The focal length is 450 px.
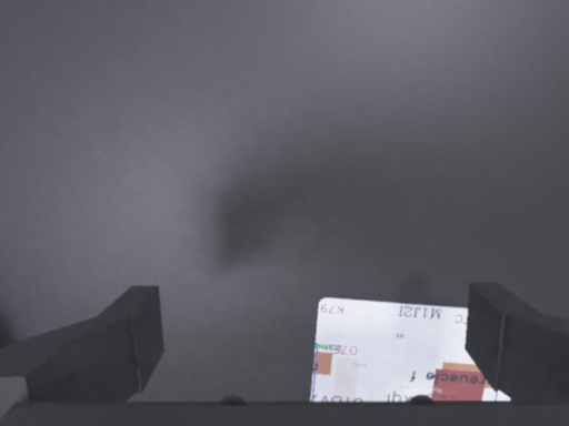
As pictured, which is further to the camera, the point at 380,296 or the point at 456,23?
the point at 380,296

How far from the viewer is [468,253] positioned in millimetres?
181

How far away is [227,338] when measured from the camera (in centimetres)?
19.6

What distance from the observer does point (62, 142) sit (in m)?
0.177

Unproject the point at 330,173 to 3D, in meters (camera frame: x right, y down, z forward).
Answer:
(0.018, -0.015, 0.175)

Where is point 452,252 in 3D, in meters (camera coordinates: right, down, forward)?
(0.068, 0.016, 0.181)

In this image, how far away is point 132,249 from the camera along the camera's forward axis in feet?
0.615

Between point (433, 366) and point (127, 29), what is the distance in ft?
0.600

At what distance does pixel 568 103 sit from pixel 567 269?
65 mm

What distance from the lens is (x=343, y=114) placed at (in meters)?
0.170

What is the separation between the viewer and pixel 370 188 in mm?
176

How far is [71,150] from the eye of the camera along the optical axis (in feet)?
0.584

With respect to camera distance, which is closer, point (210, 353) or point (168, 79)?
point (168, 79)

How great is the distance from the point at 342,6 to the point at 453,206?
0.086 metres

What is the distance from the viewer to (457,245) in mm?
180

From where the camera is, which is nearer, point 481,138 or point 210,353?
point 481,138

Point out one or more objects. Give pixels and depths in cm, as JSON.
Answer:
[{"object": "card", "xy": [393, 353], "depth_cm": 19.3}]

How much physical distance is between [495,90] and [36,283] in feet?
0.657
